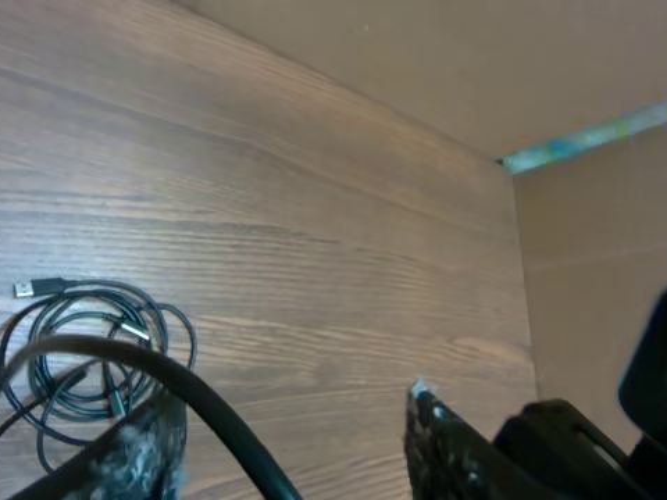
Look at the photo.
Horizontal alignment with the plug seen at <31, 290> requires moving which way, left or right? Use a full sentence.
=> With respect to the fingers, the plug seen at <31, 290> is located on the left.
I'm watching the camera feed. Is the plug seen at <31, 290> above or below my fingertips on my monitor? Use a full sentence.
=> The plug seen at <31, 290> appears above the fingertips in the picture.
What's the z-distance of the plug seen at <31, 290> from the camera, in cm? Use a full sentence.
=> Relative to the camera, the plug seen at <31, 290> sits at a depth of 39.6 cm.
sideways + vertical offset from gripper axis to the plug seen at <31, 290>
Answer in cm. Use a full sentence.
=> To center the plug seen at <31, 290> on the tool axis, the gripper moves 23.9 cm to the left and 13.4 cm down.
